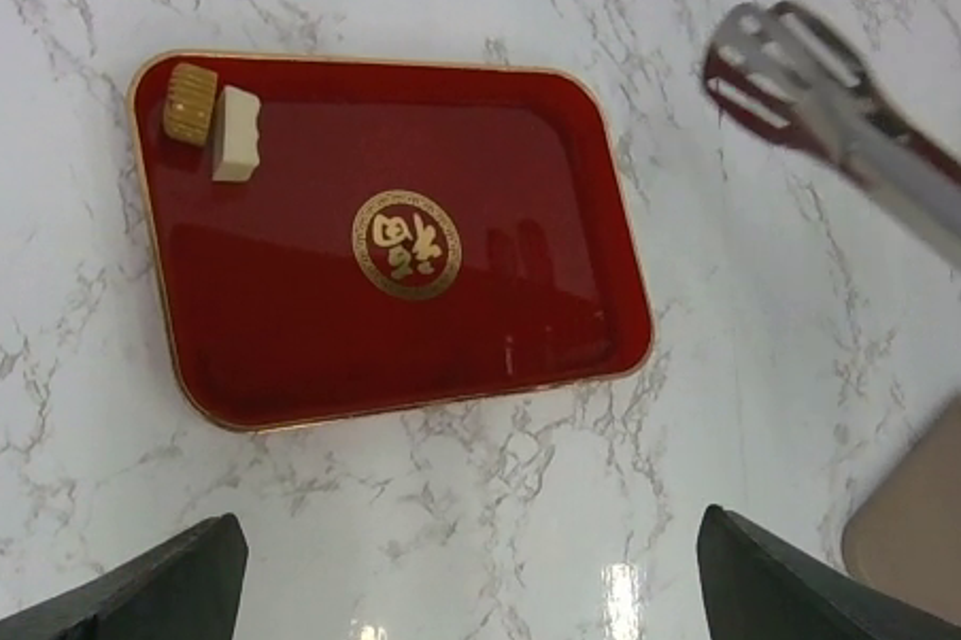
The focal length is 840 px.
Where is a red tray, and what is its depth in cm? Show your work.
Position in the image: (424, 245)
Endpoints: (368, 63), (418, 404)
Apparent span = sqrt((418 - 368)^2 + (404 - 63)^2) = 345 px
Physical span ≈ 16.6 cm
Distance = focal length * physical span / apparent span = 840 * 16.6 / 345 = 40.4 cm
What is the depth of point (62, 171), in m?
0.342
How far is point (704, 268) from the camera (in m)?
0.482
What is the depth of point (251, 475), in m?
0.354
